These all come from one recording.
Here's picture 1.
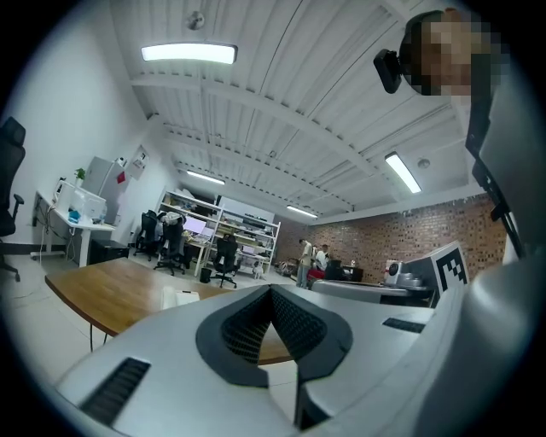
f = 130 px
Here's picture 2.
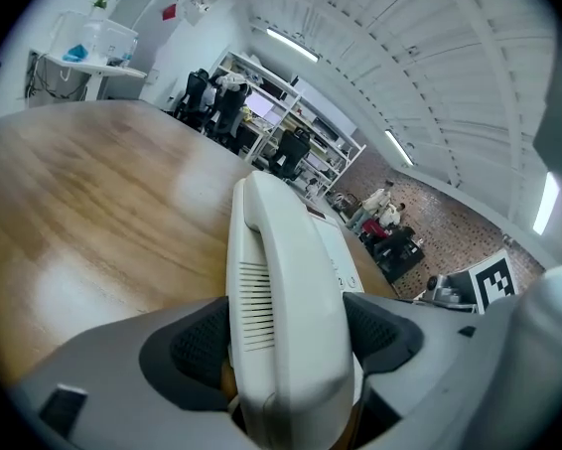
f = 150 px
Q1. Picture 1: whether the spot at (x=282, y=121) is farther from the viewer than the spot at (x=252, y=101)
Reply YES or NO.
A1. YES

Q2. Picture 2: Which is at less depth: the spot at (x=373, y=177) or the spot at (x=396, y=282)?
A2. Closer: the spot at (x=396, y=282)

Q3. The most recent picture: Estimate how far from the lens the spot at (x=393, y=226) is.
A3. 3.10 meters.

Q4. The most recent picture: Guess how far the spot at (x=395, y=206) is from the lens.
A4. About 3.37 meters.

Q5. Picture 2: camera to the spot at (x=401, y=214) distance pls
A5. That's 3.13 meters.

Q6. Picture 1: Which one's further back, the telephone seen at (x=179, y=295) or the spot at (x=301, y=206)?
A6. The spot at (x=301, y=206), by depth.

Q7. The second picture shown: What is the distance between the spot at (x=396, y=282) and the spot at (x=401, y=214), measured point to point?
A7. They're about 1.72 meters apart.

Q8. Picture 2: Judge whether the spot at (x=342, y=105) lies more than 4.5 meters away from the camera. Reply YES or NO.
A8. NO

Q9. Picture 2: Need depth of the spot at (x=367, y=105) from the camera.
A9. That's 2.65 meters.

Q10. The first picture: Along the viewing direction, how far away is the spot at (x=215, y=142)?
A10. About 2.47 meters.

